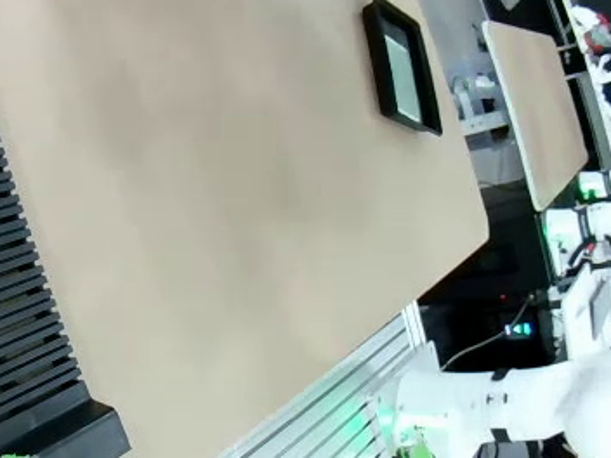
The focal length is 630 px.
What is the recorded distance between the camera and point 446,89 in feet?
3.40

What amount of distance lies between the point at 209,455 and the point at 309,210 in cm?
27.8

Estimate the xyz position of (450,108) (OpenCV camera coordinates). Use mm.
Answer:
(248, -206, 1043)

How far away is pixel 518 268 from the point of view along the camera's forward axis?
2.01 meters

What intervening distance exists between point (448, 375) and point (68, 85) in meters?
0.79

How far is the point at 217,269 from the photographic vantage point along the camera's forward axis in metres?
0.53

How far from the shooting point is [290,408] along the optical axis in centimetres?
79.8

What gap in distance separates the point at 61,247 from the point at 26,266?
5.1 cm

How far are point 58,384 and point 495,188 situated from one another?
2.12m

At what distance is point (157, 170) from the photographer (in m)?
0.50

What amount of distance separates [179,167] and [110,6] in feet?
0.49

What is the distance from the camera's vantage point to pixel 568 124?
2561 millimetres

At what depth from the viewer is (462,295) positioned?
2.19 metres

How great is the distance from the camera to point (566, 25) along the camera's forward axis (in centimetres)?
406.2

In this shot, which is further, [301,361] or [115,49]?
[301,361]

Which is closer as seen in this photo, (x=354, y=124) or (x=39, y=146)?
(x=39, y=146)

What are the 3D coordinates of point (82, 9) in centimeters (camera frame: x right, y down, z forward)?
(-17.4, -18.1, 46.5)

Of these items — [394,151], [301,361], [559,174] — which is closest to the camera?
[301,361]

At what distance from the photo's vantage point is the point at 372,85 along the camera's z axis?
83.1 centimetres

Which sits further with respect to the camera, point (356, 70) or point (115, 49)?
point (356, 70)

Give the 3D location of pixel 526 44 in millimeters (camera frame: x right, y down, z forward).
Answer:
(846, -704, 2231)

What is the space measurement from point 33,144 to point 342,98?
1.418 feet

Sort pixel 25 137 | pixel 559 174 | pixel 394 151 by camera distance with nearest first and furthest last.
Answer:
pixel 25 137
pixel 394 151
pixel 559 174
